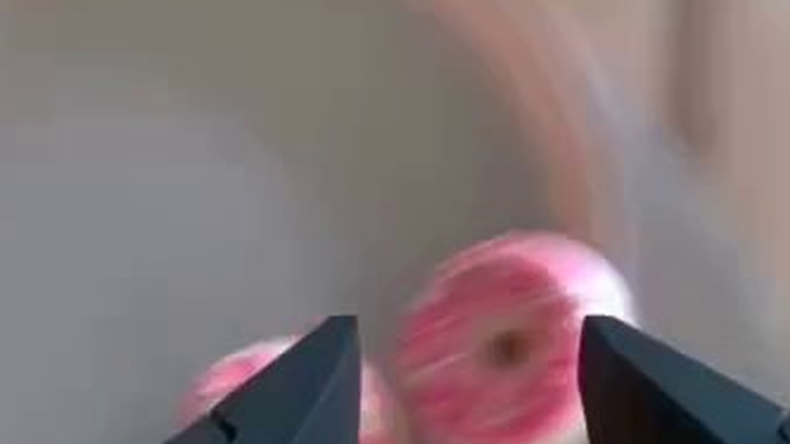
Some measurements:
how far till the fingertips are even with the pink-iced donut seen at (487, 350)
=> Approx. 4.5 cm
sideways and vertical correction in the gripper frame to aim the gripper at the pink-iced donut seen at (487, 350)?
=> Right: 0.6 cm; down: 2.7 cm
